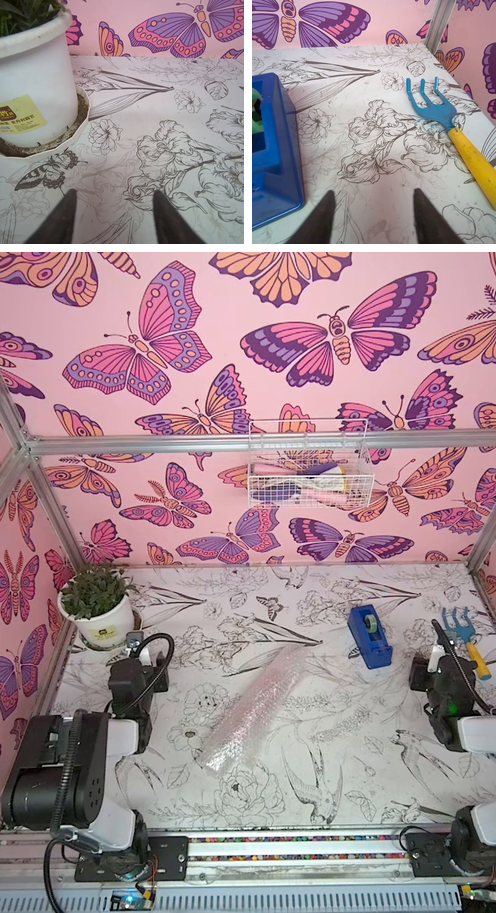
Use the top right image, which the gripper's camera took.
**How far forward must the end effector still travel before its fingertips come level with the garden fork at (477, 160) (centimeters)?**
Around 6.9 centimeters to go.

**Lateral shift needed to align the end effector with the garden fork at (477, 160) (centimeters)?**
Best guess: 12.7 centimeters to the right.

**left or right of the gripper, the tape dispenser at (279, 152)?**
The answer is left.

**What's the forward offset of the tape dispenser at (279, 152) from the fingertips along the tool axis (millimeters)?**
Something like 43 millimeters.

